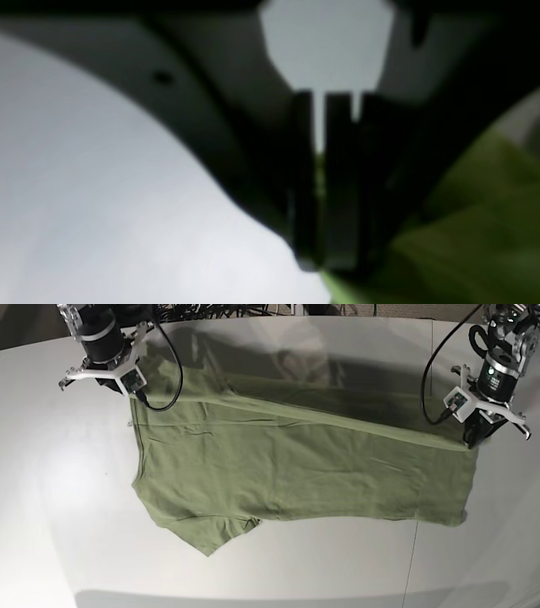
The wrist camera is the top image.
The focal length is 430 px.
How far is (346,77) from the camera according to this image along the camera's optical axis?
20.4 centimetres

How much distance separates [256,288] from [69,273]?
0.173m

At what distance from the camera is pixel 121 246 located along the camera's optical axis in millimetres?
294

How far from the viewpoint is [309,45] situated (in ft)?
0.723

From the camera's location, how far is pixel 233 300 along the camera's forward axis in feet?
0.747

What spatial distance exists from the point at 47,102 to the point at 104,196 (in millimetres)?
112

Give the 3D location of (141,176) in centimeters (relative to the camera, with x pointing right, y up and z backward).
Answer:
(-8.2, -1.7, -29.1)

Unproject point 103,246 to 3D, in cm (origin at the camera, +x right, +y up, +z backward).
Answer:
(-11.1, -6.4, -30.5)

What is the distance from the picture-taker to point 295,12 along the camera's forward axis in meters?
0.229

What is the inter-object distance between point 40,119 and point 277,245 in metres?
0.257

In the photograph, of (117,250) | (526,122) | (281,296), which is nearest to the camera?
(526,122)

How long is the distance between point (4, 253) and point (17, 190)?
0.055 metres

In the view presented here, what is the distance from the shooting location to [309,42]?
22.1 cm

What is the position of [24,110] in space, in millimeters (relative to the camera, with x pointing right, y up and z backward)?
(-201, 32, -400)

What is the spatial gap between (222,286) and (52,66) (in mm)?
246

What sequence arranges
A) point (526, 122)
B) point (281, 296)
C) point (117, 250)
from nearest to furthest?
point (526, 122) → point (281, 296) → point (117, 250)

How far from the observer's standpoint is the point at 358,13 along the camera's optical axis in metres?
0.205

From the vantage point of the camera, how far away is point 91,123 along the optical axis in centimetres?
33.5

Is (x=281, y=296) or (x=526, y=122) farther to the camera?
(x=281, y=296)

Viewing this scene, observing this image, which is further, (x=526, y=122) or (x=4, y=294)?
(x=4, y=294)

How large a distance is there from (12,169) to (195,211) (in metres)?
0.224

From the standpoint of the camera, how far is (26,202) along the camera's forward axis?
37.8 cm
